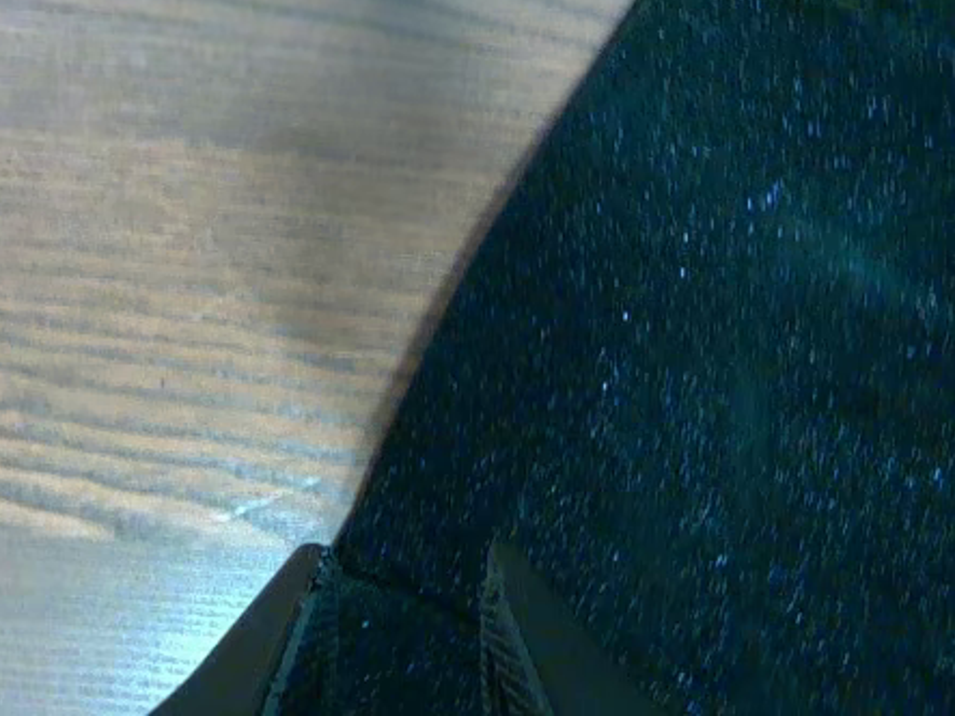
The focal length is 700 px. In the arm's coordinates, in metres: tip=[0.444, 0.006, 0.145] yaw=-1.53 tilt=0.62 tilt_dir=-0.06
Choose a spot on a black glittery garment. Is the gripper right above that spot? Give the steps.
Black glittery garment: pixel (742, 400)
Where the gripper would land: (357, 494)
Gap right in the picture ≈ 0.141 m
Gap up in the picture ≈ 0.035 m
Picture right, in the arm's axes = (cos(yaw), sin(yaw)) = (cos(-1.53), sin(-1.53)) = (0.041, -0.999)
Picture up, in the arm's axes = (-sin(yaw), cos(yaw)) = (0.999, 0.041)
Move = gap right * picture right + gap up * picture up = 0.141 * (0.041, -0.999) + 0.035 * (0.999, 0.041) = (0.041, -0.139) m
Goal = tip + move = (0.444, 0.006) + (0.041, -0.139) = (0.485, -0.133) m
Length of the move = sqrt(0.041^2 + (-0.139)^2) = 0.145 m
Lined up (within 0.02 m)? 0.145 >= 0.02, so no
